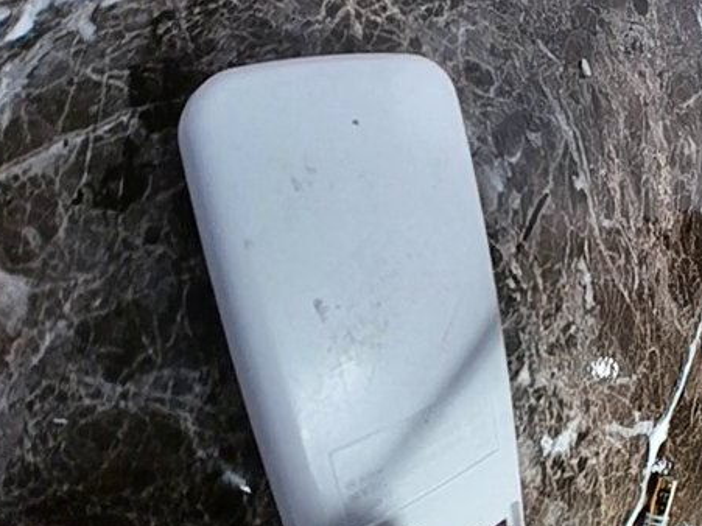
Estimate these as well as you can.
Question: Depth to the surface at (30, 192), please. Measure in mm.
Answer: Maybe 78 mm.

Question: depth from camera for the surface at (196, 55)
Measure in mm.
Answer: Looks like 94 mm.

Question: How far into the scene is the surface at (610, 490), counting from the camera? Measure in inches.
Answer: Approximately 6.4 in.

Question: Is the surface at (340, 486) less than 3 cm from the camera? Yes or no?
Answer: No

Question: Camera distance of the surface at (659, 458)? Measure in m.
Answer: It's roughly 0.181 m from the lens.

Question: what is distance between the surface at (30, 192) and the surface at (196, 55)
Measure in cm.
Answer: Estimated: 4.0 cm.

